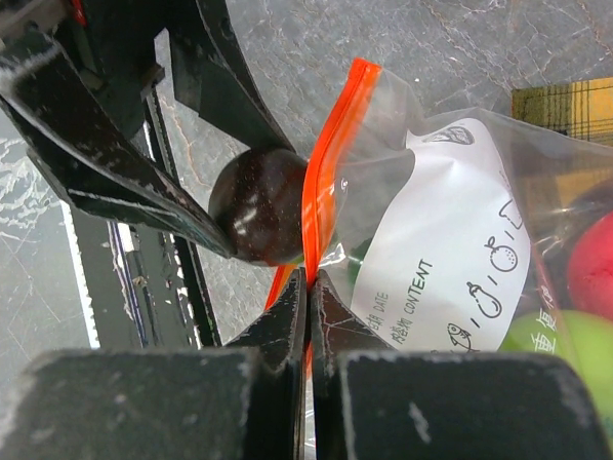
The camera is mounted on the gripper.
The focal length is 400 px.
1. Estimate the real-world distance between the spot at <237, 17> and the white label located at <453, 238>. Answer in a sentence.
It's about 30.1cm.
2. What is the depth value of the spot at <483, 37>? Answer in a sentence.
The camera is 26.6cm from the spot at <483, 37>.
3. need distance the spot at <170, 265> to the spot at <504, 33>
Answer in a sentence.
They're about 31.8cm apart.
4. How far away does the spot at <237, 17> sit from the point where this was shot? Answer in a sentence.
That's 34.3cm.
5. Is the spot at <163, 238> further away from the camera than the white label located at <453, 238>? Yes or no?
yes
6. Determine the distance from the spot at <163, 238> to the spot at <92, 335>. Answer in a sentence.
That's roughly 12.7cm.
